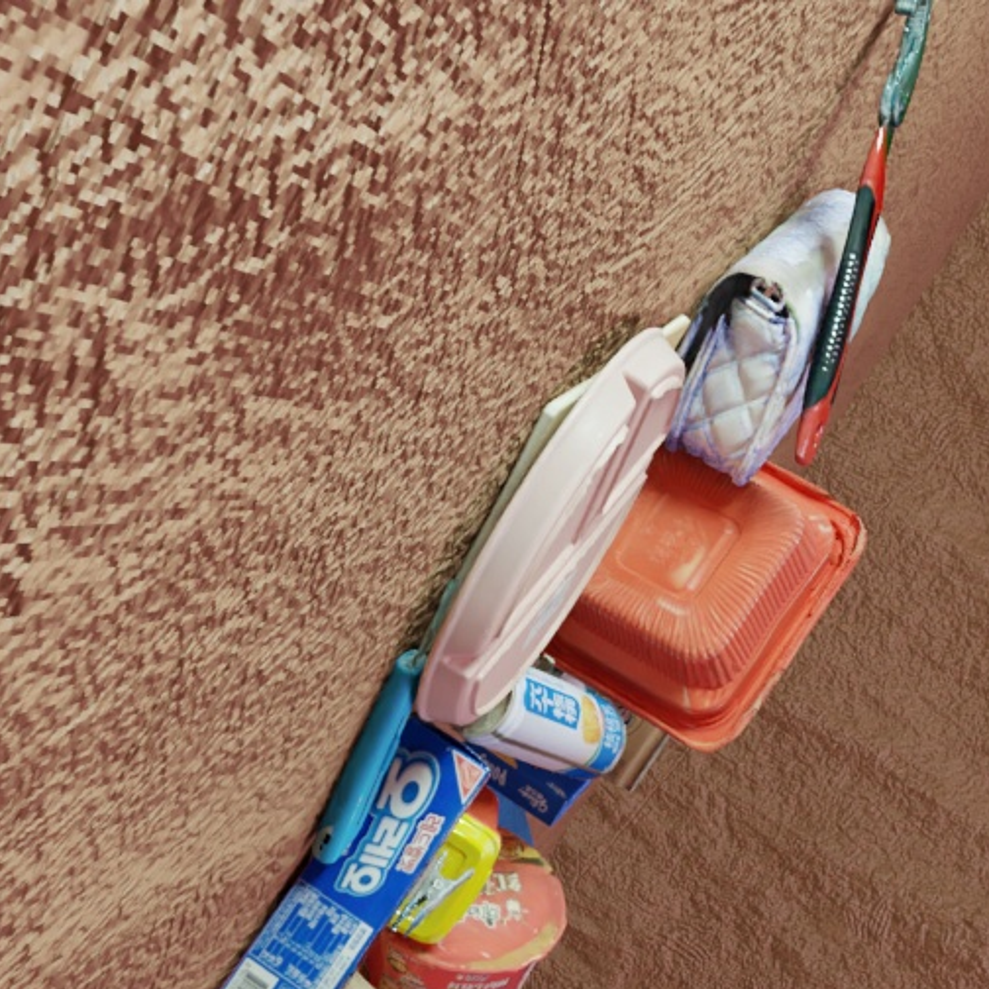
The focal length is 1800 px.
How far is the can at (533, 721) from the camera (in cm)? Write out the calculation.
Opposite edges: (465, 725), (612, 768)
True size ≈ 9.1 cm
Apparent size = √((612 − 465)² + (768 − 725)²) = 153 px
Distance from the camera = focal length × true size / apparent size = 1800 × 9.1 / 153 = 107.1 cm
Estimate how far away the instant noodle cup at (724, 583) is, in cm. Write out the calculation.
Opposite edges: (786, 470), (634, 713)
True size ≈ 17.7 cm
Apparent size = √((786 − 634)² + (713 − 470)²) = 287 px
Distance from the camera = focal length × true size / apparent size = 1800 × 17.7 / 287 = 111.0 cm
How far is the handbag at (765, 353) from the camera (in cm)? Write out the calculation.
Opposite edges: (853, 191), (691, 454)
True size ≈ 18.7 cm
Apparent size = √((853 − 691)² + (454 − 191)²) = 309 px
Distance from the camera = focal length × true size / apparent size = 1800 × 18.7 / 309 = 108.9 cm
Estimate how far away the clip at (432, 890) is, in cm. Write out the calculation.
Opposite edges: (469, 860), (410, 937)
True size ≈ 5.4 cm
Apparent size = √((469 − 410)² + (937 − 860)²) = 97 px
Distance from the camera = focal length × true size / apparent size = 1800 × 5.4 / 97 = 100.2 cm
